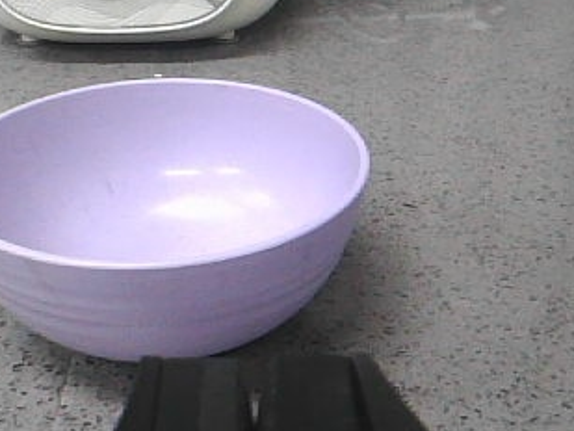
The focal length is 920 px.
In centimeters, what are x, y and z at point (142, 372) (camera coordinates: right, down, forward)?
(-1.6, 1.8, 10.5)

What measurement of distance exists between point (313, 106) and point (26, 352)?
0.13 metres

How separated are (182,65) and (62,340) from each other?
0.29 m

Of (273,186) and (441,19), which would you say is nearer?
(273,186)

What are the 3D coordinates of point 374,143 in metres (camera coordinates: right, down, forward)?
(0.042, -0.034, 0.436)

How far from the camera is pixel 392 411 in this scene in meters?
0.10

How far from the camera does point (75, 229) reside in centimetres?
32.3

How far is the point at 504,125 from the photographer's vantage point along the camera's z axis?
45.7 cm

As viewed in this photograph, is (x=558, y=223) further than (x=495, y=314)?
Yes

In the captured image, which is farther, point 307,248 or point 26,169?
point 26,169

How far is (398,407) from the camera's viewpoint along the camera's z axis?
98 millimetres

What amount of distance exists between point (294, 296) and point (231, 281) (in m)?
0.03

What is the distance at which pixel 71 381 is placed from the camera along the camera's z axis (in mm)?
284

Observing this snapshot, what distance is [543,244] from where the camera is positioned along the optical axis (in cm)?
35.6

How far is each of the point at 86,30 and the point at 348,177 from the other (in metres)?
0.28

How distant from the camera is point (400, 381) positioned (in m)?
0.28

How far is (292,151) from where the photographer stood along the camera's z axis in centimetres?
32.5

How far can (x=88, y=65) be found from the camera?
52.9 centimetres

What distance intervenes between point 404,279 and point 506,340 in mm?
45

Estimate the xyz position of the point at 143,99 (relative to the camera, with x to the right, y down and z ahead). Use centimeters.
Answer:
(-5.3, -4.4, 34.2)

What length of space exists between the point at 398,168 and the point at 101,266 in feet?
0.69

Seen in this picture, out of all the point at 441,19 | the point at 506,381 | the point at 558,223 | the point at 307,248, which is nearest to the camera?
the point at 307,248

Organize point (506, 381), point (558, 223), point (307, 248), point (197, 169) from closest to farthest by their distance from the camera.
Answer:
point (307, 248) < point (506, 381) < point (197, 169) < point (558, 223)
